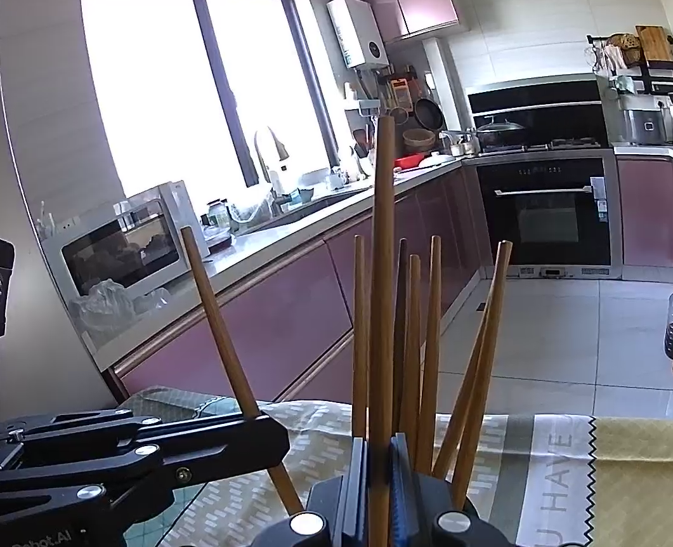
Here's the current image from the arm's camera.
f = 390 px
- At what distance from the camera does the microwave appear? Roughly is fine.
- 85 cm
